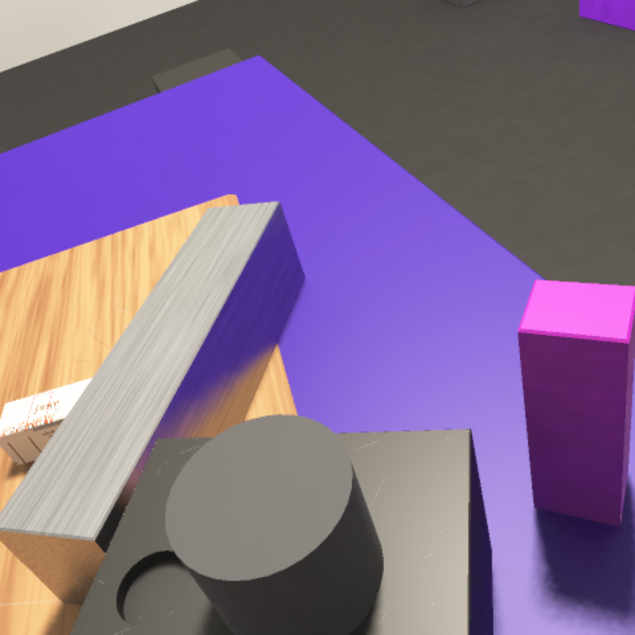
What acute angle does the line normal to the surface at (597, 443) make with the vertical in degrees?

90

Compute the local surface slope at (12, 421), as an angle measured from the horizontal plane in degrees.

0

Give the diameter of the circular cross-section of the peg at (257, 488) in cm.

4.5

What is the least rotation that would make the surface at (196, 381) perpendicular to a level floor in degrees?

0

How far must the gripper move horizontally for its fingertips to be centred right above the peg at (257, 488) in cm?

5.9

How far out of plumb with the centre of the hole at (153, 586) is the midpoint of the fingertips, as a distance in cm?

8.8

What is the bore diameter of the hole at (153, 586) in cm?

2.2

